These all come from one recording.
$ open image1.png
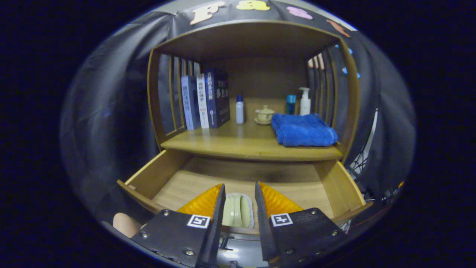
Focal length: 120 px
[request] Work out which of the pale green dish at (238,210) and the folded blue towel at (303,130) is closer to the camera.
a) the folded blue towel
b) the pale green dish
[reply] b
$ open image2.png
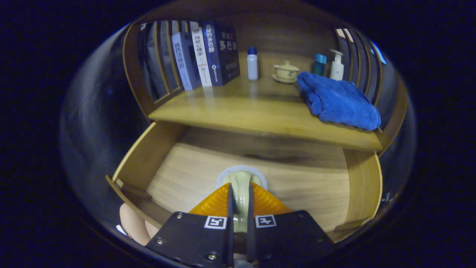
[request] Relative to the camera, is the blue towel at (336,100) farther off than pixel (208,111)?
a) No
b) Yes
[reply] a
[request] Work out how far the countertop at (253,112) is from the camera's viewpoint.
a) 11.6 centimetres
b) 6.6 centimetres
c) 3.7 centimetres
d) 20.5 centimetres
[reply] d
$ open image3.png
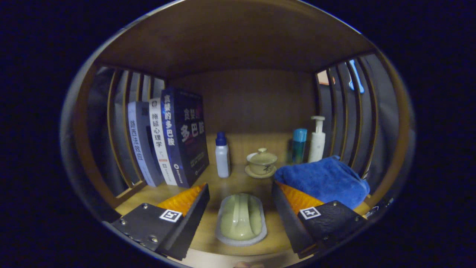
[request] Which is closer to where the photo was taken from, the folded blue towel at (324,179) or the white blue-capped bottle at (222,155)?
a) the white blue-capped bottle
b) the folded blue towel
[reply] b
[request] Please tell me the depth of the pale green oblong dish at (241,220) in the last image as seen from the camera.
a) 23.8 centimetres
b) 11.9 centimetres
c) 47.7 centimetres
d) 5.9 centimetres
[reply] b
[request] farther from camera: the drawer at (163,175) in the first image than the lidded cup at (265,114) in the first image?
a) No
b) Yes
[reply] a
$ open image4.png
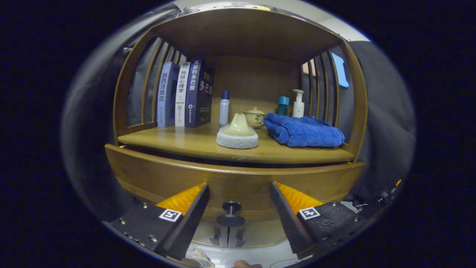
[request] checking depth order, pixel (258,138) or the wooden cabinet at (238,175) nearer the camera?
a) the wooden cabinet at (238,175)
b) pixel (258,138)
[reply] a
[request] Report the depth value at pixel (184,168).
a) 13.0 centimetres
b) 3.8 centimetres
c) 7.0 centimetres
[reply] a
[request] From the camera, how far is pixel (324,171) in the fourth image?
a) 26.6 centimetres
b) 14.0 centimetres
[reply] b
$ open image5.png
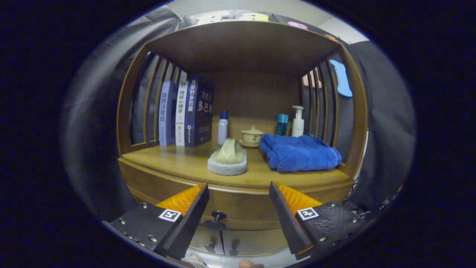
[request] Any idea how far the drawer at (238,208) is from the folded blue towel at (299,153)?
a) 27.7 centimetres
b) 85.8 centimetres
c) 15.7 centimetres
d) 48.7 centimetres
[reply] c
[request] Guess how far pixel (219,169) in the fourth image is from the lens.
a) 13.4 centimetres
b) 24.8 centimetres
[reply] a
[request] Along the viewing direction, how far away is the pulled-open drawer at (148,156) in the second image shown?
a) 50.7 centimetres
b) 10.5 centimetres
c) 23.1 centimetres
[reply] c
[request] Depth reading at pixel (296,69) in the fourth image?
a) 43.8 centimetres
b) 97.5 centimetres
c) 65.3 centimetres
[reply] a
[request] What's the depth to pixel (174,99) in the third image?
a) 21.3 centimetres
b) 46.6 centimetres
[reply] a
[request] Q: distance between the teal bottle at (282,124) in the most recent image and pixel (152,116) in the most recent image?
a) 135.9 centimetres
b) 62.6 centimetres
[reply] b
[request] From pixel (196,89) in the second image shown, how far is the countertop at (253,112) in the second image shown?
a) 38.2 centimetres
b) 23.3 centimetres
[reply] b
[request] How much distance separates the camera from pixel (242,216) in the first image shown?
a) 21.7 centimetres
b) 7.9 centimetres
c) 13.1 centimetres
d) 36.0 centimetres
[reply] a
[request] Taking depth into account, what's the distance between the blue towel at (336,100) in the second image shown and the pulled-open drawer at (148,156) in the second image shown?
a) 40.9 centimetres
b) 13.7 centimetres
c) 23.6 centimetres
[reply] a
